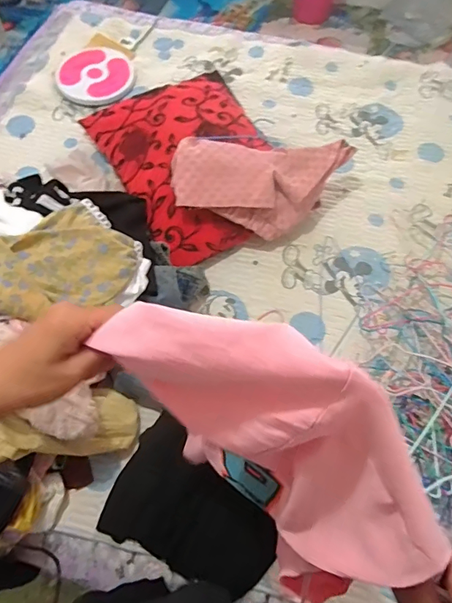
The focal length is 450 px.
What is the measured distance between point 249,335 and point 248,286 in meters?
0.89

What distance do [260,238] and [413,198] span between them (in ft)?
1.57

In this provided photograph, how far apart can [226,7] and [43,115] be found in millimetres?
1394

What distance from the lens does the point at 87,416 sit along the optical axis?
828 millimetres

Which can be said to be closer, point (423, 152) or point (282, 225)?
point (282, 225)

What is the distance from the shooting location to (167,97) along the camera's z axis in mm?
1263

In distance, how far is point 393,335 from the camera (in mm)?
1077

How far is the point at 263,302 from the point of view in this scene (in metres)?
1.16

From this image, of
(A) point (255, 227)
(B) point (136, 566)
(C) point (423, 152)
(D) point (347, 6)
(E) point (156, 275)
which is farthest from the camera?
(D) point (347, 6)

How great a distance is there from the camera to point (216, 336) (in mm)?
295

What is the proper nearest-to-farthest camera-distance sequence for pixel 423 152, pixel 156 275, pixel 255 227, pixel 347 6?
pixel 156 275 < pixel 255 227 < pixel 423 152 < pixel 347 6

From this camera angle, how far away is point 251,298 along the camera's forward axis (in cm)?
116.4

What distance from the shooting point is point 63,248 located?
89.8cm

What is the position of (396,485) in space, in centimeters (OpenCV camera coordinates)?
(11.2, 12.1, 29.9)

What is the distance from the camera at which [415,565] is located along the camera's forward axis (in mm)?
309

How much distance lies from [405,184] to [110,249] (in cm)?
89.2

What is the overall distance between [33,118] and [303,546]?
1.44 meters

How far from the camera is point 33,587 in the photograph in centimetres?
127.6

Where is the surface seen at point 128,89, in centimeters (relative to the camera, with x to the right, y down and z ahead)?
(-31.6, -68.6, 146.4)

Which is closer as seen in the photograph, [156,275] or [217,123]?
[156,275]

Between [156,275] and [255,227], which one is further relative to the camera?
[255,227]

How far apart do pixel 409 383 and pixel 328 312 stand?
0.25 meters

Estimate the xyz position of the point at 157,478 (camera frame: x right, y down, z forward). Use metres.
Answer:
(-0.142, 0.366, 0.937)
